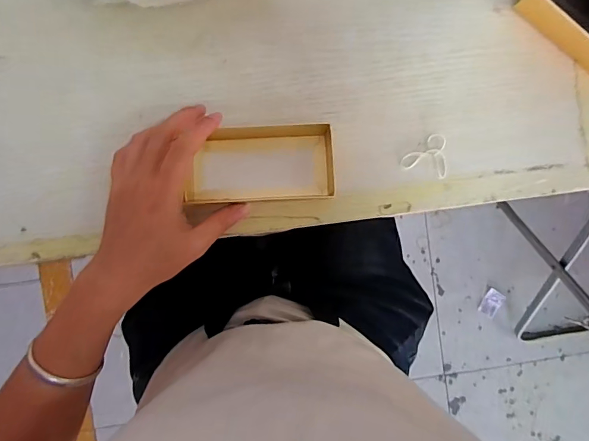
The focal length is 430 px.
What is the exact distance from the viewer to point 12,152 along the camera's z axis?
0.34 meters

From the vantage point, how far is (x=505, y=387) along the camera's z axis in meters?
1.13

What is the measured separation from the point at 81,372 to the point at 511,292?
43.16 inches

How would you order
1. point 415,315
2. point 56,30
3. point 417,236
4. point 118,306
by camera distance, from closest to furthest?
point 118,306 < point 56,30 < point 415,315 < point 417,236

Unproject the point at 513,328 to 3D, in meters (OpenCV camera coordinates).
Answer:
(0.580, 0.288, 1.129)

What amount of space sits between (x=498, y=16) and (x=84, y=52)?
0.35m

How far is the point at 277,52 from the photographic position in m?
0.36

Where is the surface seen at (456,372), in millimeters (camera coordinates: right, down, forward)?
(429, 405, 1131)

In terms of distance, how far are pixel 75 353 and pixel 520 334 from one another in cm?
108.6

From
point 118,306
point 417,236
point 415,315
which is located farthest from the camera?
point 417,236

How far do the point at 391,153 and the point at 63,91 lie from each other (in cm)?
27.6

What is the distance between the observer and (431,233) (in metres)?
1.11

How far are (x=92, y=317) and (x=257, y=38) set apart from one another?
0.25 meters

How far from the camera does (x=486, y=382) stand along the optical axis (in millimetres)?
1133

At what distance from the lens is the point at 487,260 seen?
111.8cm

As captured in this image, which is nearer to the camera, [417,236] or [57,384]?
[57,384]

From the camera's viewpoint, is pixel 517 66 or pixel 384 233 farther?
pixel 384 233

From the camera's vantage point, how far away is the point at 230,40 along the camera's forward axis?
35.1 cm

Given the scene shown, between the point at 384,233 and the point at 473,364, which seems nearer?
the point at 384,233

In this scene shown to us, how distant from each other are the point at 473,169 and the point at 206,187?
0.753ft

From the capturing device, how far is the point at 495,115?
37.0 cm

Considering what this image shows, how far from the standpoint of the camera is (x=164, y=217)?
0.30 m

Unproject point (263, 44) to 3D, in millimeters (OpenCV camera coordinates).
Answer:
(-26, -147, 355)
